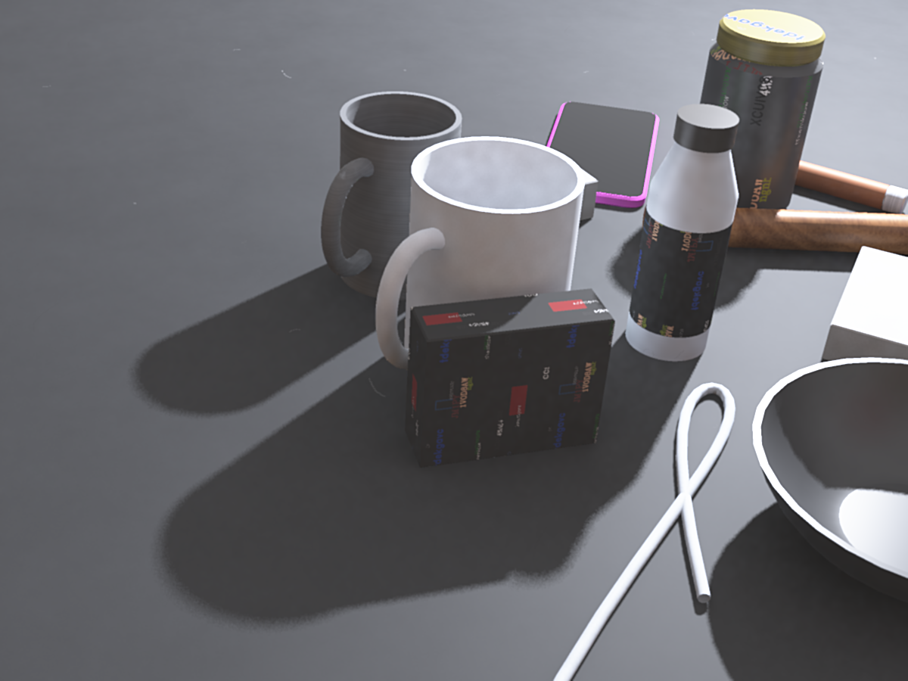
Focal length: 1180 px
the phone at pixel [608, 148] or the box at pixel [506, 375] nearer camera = the box
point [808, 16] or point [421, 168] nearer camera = point [421, 168]
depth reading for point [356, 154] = 62.4 centimeters
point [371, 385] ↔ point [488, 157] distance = 13.0 centimeters
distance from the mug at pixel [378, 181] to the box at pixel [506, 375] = 15.4 centimeters
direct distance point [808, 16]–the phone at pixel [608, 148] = 42.8 centimeters
